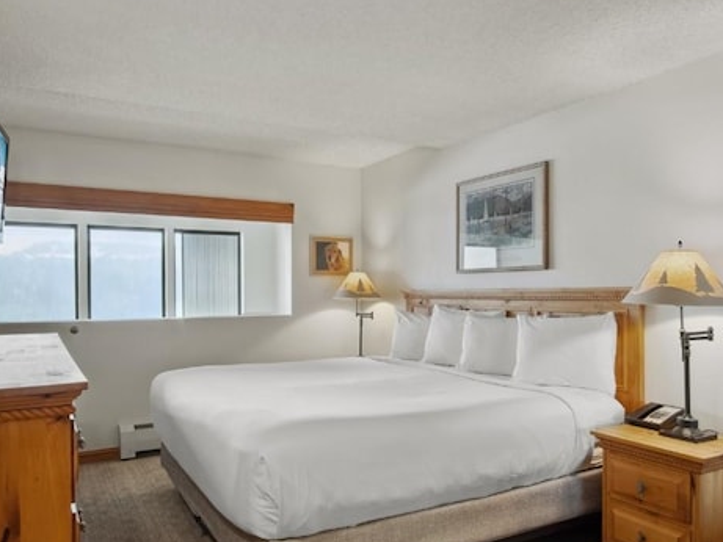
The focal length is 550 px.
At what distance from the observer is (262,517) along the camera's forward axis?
76.1 inches

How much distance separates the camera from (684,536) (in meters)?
2.33

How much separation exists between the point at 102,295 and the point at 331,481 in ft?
11.3

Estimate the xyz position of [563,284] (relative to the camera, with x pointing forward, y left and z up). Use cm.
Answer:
(366, -130, -9)

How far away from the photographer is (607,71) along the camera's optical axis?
311cm

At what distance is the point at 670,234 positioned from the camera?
3.06 meters

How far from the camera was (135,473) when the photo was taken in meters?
3.96

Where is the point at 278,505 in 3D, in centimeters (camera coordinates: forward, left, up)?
(194, 30, -84)

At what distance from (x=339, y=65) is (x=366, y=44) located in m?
0.28

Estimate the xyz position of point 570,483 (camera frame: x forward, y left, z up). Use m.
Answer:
(2.76, -1.03, -1.06)

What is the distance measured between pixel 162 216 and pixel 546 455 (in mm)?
3688

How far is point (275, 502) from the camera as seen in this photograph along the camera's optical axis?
1942 mm

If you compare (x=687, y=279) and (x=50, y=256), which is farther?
(x=50, y=256)

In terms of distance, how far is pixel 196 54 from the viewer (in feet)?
9.18

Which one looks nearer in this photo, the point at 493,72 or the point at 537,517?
the point at 537,517

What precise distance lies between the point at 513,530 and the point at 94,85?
10.7ft

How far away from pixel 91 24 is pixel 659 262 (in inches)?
111

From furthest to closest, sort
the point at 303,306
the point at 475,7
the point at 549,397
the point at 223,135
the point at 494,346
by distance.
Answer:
the point at 303,306, the point at 223,135, the point at 494,346, the point at 549,397, the point at 475,7

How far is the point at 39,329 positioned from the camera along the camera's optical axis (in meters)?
4.15

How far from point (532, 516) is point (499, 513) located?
0.22 metres

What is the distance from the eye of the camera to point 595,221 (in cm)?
347

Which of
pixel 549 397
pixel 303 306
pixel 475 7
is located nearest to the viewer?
pixel 475 7

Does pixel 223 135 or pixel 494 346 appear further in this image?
pixel 223 135
